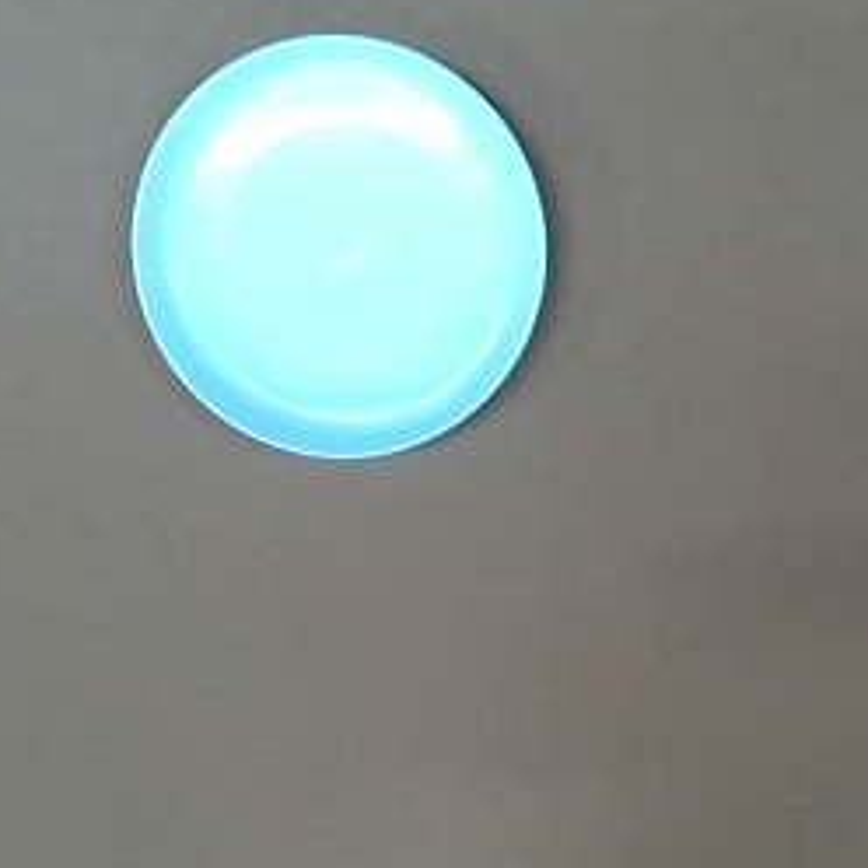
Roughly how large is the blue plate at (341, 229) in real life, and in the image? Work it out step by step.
Real size ~ 18.5 cm
Edges: (339, 36), (339, 456)
Apparent size = 456 - 36 = 420 px
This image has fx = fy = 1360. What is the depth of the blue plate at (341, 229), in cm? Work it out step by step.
Depth = focal length * real size / apparent size = 1360 * 18.5 / 420 = 59.9 cm
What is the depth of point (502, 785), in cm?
66.3
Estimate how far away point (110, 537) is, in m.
0.652
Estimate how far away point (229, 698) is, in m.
0.664
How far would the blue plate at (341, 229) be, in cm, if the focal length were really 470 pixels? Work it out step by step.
Depth = focal length * real size / apparent size = 470 * 18.5 / 420 = 20.7 cm
